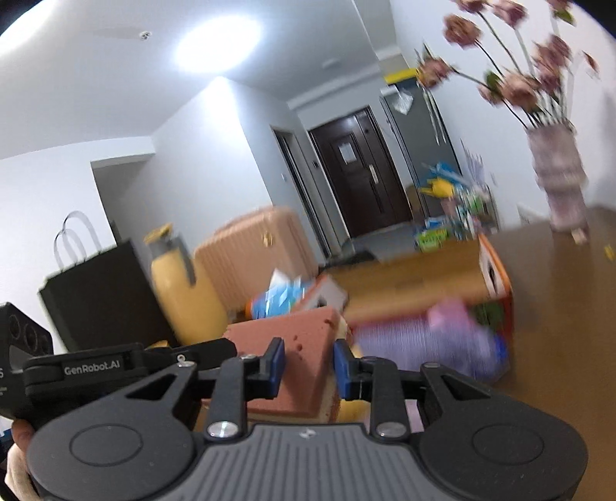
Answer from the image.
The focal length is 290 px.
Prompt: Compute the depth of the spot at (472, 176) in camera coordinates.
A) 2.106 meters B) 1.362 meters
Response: A

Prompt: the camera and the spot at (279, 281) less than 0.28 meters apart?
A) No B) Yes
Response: A

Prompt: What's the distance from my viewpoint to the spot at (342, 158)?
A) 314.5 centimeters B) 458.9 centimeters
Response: B

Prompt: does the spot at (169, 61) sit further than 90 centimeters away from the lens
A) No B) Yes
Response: B

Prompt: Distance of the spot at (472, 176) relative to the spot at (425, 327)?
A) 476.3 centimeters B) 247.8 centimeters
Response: B

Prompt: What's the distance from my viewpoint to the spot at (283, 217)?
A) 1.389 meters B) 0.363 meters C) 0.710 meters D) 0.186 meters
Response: C

